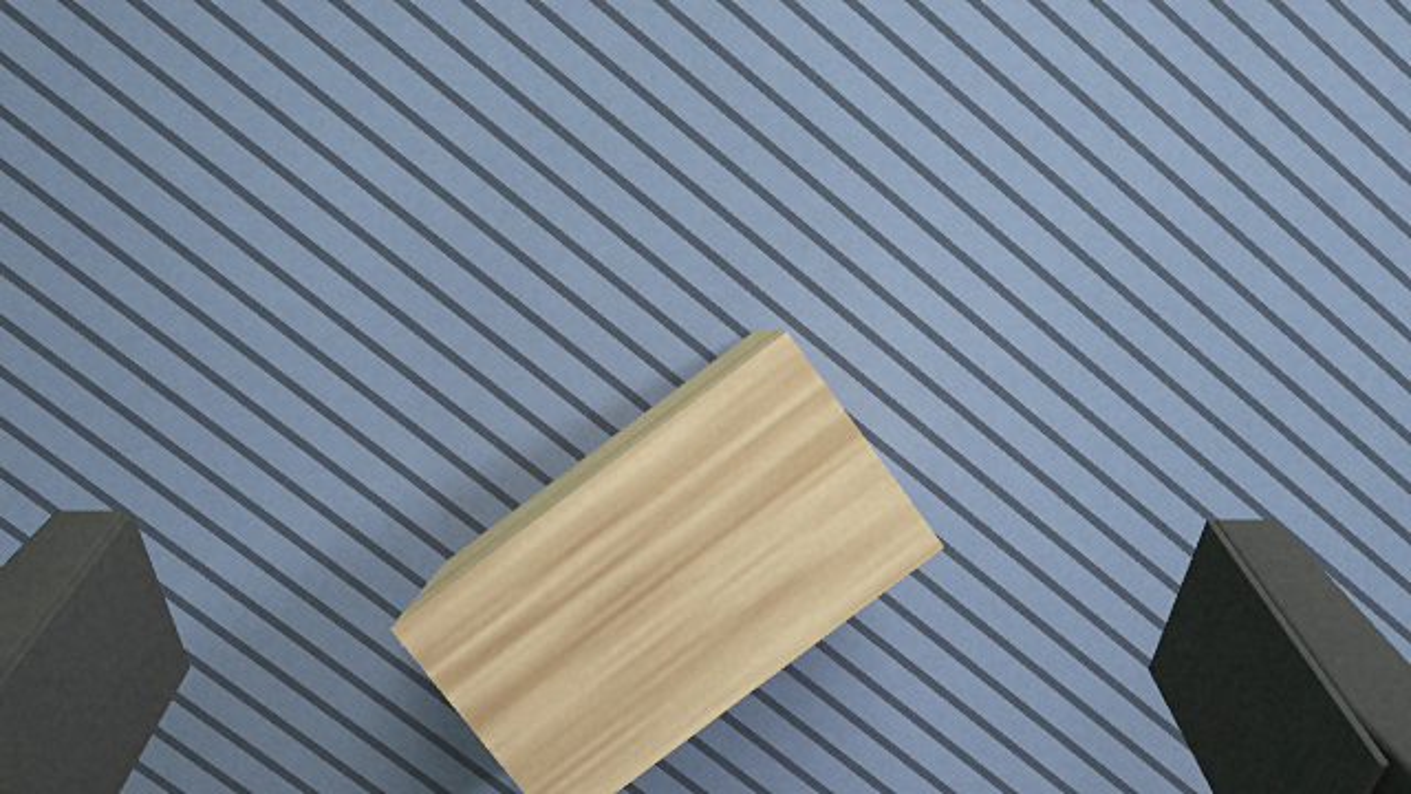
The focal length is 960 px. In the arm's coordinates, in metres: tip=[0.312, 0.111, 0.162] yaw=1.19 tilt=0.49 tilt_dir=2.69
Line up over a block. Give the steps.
Block: at (666, 574)
Spot straight below the gripper: (663, 473)
Gap right in the picture ≈ 0.001 m
Gap up in the picture ≈ -0.020 m
Picture right, in the arm's axes = (cos(yaw), sin(yaw)) = (cos(1.19), sin(1.19)) = (0.372, 0.928)
Picture up, in the arm's axes = (-sin(yaw), cos(yaw)) = (-0.928, 0.372)
Move = gap right × picture right + gap up × picture up = 0.001 × (0.372, 0.928) + (-0.020) × (-0.928, 0.372) = (0.019, -0.007) m
Goal = tip + move = (0.312, 0.111) + (0.019, -0.007) = (0.331, 0.104) m
Distance to move = √(0.019² + (-0.007)²) = 0.02025 m
Lined up to begin with (within 0.02 m)? 0.02025 ≥ 0.02, so no
